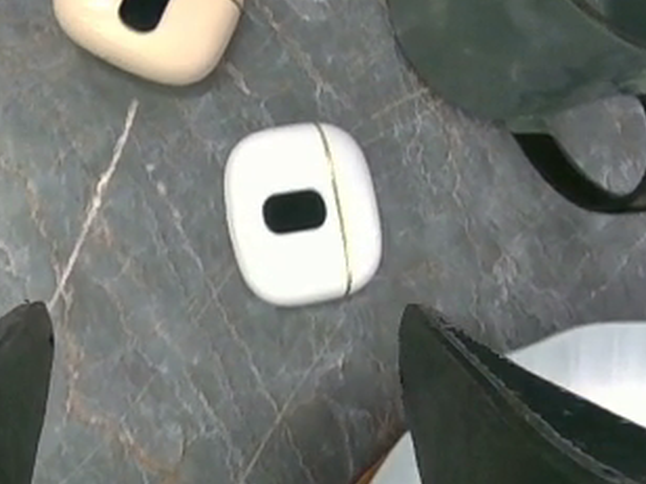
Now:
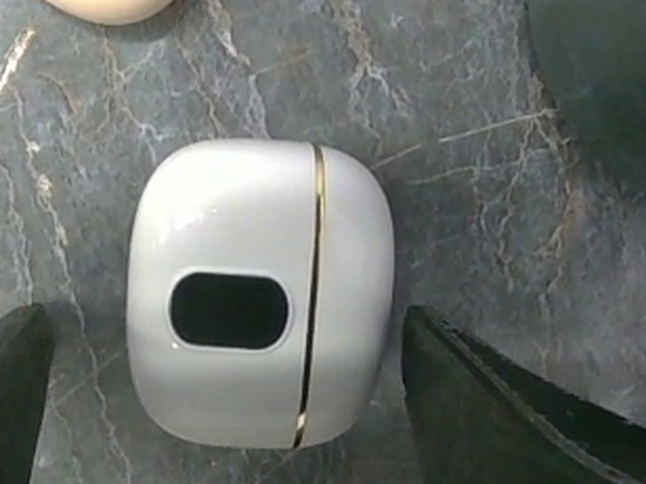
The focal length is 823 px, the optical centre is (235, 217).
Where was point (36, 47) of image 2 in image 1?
[140, 110]
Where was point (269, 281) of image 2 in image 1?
[312, 190]
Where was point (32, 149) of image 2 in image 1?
[150, 169]
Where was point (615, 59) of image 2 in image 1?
[448, 36]
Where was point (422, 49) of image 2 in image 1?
[348, 70]
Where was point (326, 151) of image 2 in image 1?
[318, 123]
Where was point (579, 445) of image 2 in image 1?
on the gripper
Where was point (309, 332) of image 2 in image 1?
[339, 213]
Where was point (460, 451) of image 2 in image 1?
on the gripper
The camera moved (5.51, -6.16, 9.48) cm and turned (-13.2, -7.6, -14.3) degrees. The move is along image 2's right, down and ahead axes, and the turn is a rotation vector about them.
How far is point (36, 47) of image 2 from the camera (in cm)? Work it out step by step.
Same point in image 1: (140, 110)
Lens distortion: small
Without the rotation = (140, 110) rotated by (13.2, 7.6, 14.3) degrees = (302, -98)
Disparity in x = 302 − 36 = 266 px
Pixels from centre = 302 − 235 = 67 px
Depth = (focal length × move right − pixels from centre × move ahead) ÷ disparity = (823 × 5.51 − 67 × 9.48) ÷ 266 = (4534.73 − 635.16) ÷ 266 = 3899.57 ÷ 266 = 14.7 cm
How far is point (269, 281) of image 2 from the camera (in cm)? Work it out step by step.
Same point in image 1: (312, 190)
Lens distortion: small
Without the rotation = (312, 190) rotated by (13.2, 7.6, 14.3) degrees = (457, 30)
Disparity in y = 30 − 281 = -251 px
Pixels from centre = 30 − 217 = -187 px
Depth = (focal length × move down − pixels from centre × move ahead) ÷ disparity = (823 × (-6.16) − (-187) × 9.48) ÷ (-251) = (-5069.68 − (-1772.76)) ÷ (-251) = -3296.92 ÷ (-251) = 13.1 cm
